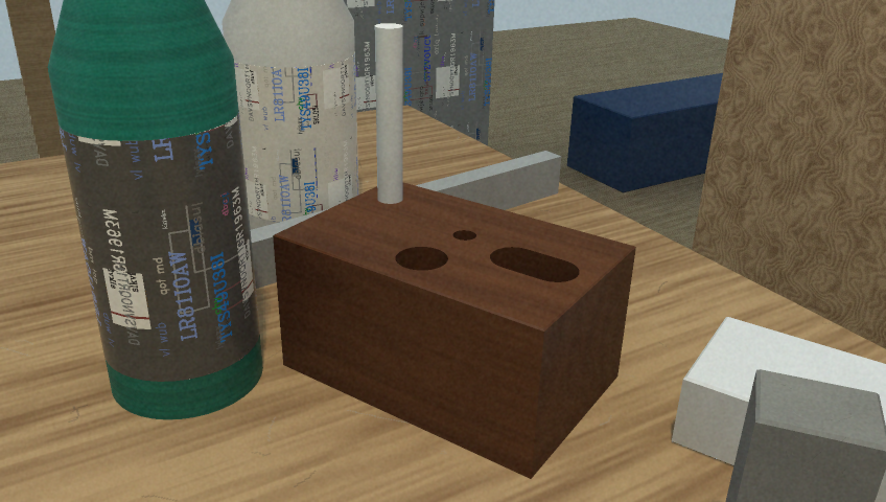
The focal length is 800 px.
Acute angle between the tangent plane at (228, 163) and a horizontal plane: 90 deg
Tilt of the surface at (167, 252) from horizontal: 90 deg
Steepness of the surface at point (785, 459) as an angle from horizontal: 90 deg
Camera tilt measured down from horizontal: 26 deg
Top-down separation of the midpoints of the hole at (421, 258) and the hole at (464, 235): 2.2 cm
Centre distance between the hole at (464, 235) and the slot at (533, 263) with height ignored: 2.9 cm
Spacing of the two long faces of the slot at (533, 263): 1.6 cm
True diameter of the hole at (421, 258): 1.7 cm
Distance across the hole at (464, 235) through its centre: 0.8 cm
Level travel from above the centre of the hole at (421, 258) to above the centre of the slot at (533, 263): 3.5 cm
